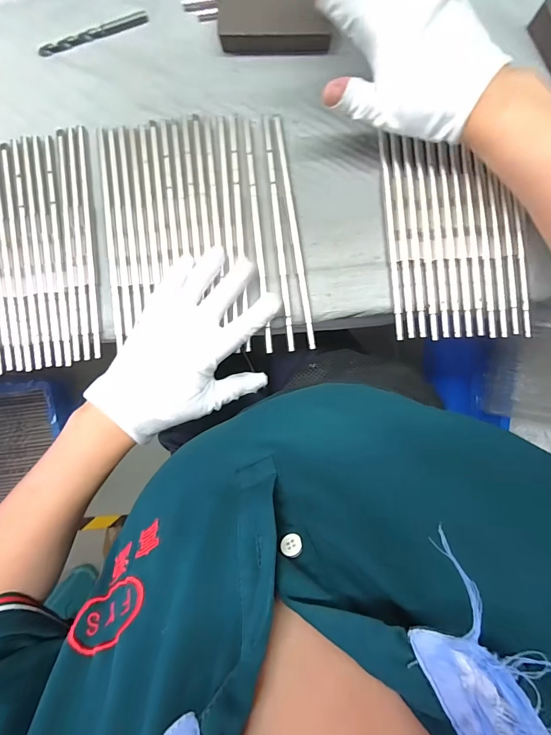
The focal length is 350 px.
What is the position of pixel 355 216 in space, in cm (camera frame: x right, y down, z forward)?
(7.3, -13.7, 32.2)

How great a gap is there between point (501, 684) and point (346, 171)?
347mm

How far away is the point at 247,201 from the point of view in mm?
323

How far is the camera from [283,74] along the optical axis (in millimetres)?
320

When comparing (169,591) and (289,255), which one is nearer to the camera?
(169,591)

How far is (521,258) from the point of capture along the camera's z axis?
307 millimetres

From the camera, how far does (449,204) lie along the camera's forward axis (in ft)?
1.016

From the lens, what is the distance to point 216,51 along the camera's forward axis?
0.323 metres

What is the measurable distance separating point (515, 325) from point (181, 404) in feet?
0.970

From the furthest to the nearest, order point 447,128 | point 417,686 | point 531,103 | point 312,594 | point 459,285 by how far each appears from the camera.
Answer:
point 459,285 > point 447,128 > point 531,103 > point 312,594 > point 417,686

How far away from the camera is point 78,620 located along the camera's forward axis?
190 millimetres

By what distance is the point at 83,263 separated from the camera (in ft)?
1.087

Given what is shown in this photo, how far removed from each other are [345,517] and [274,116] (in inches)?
13.09

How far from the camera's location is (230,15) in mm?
297

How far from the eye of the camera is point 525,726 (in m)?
0.094

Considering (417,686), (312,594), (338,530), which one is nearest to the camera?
(417,686)

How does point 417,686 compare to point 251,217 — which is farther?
point 251,217

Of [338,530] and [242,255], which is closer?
[338,530]

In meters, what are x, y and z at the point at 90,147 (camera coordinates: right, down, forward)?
(-0.171, -0.204, 0.328)

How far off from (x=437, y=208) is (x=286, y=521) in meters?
0.288

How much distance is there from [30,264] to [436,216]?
0.374 metres

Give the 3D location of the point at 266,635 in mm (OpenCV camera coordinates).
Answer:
(-4, 105, 138)

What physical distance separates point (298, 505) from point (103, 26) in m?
0.443
